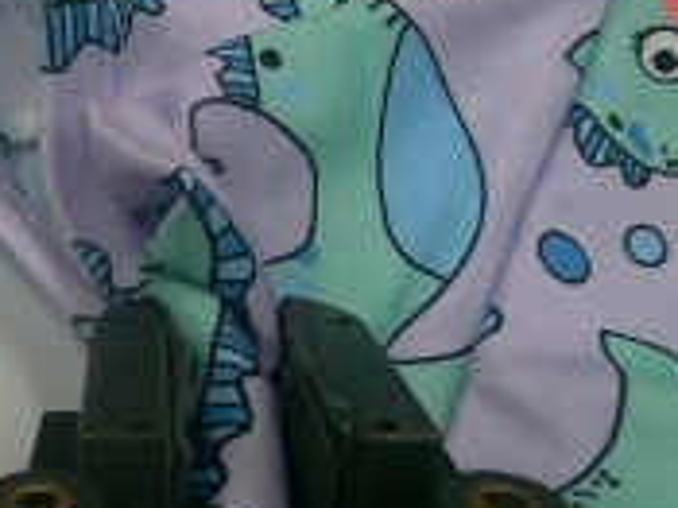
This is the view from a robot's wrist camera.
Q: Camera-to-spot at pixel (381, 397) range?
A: 77 mm
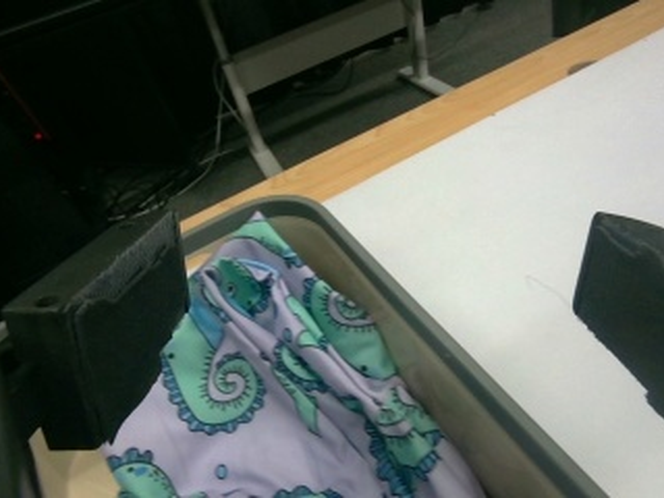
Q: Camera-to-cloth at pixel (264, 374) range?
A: 221 mm
